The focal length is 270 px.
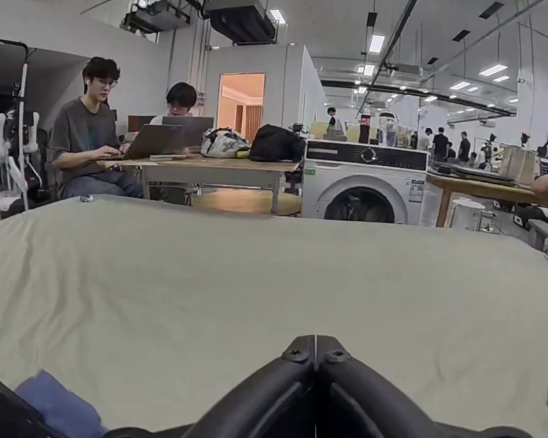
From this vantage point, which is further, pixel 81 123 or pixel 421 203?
pixel 81 123

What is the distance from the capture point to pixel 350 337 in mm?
352

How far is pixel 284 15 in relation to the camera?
647.0 centimetres

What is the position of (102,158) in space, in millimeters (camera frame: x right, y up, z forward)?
(-874, 299, 1199)

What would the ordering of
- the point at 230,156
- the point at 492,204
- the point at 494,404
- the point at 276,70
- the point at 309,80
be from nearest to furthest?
the point at 494,404 → the point at 230,156 → the point at 492,204 → the point at 276,70 → the point at 309,80

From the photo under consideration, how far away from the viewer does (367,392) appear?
66 millimetres

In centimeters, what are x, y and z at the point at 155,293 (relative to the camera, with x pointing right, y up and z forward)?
(-21.0, -12.8, 44.7)

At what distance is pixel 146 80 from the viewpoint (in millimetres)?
4977

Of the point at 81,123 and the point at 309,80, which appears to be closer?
the point at 81,123

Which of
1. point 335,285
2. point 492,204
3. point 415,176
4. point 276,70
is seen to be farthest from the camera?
point 276,70

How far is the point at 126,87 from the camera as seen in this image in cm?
452.4

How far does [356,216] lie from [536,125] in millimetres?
5881

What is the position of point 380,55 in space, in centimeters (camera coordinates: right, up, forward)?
(299.3, 485.2, 668.9)

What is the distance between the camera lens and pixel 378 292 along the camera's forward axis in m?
0.471

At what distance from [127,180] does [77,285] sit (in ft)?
3.875

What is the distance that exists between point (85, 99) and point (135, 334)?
1.594 metres

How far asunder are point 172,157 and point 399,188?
1.036m

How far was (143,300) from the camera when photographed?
419 millimetres

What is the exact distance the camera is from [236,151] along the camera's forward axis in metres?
1.279

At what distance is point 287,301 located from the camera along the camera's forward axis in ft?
1.466

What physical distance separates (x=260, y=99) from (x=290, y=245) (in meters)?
6.204

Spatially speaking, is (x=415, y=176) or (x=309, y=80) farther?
(x=309, y=80)

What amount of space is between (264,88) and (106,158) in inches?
208.16
